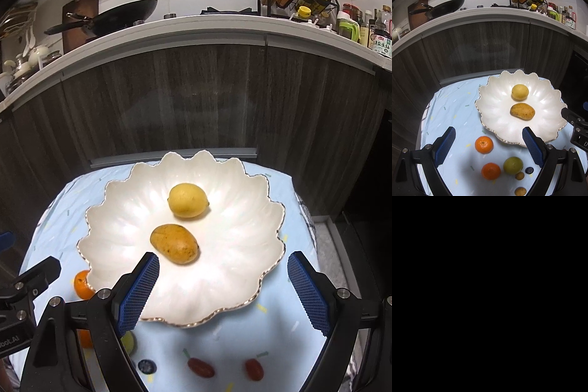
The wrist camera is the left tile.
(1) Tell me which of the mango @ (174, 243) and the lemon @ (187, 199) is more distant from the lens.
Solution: The lemon, by depth.
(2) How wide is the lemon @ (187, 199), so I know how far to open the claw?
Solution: I'd say 2.4 inches.
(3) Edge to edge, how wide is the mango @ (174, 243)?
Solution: Looks like 1.9 inches.
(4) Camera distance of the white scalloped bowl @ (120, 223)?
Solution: It's roughly 11.3 inches from the lens.
